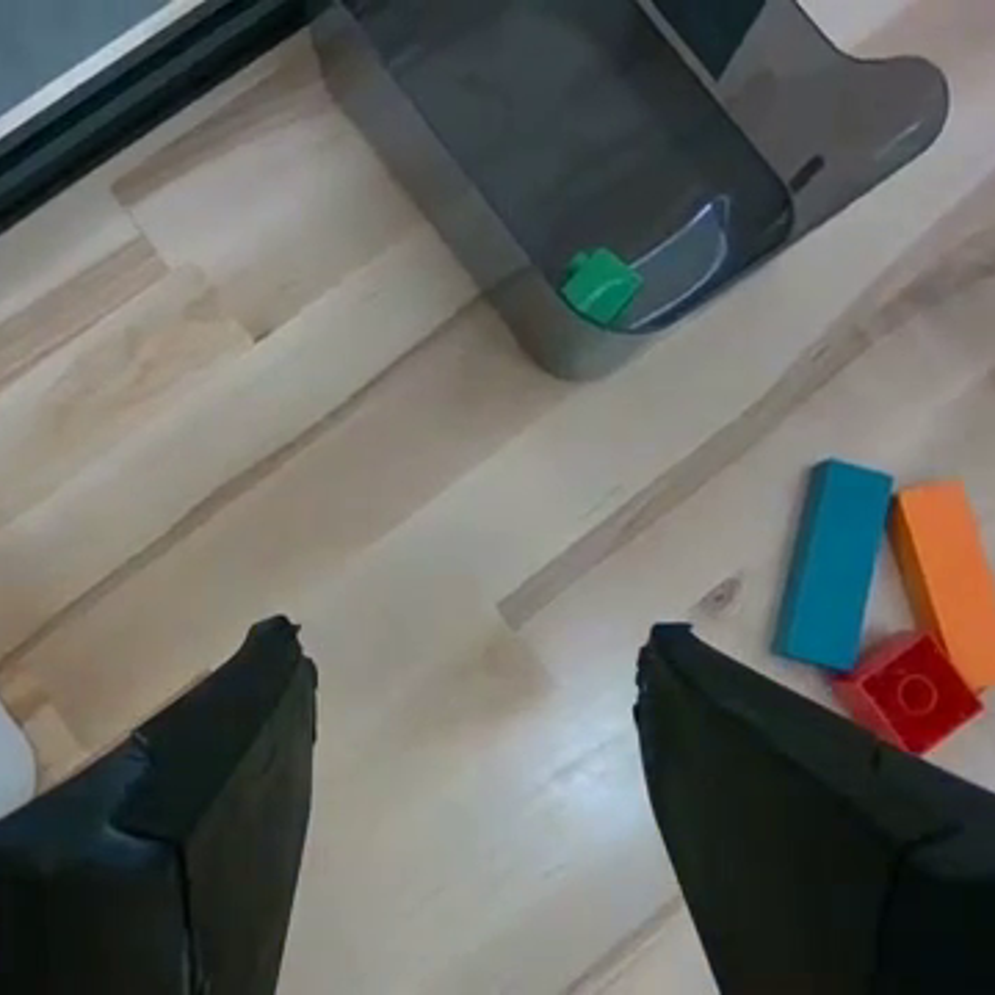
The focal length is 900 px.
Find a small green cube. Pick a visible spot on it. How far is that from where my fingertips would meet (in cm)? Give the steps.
Where the fingertips would meet: pixel (480, 663), depth ≈ 11.0 cm
Small green cube: pixel (601, 283), depth ≈ 30.4 cm
Forward = object depth - fingertip depth = 30.4 - 11.0 = 19.4 cm
Right of the fingertips ≈ 5.9 cm
Down from the fingertips ≈ -9.5 cm
Straight-line distance = √(forward² + right² + down²) = √(19.4² + 5.9² + (-9.5)²) = 22.4 cm
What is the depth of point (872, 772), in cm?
6.8
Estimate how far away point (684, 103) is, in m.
0.353
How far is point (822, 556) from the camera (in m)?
0.315
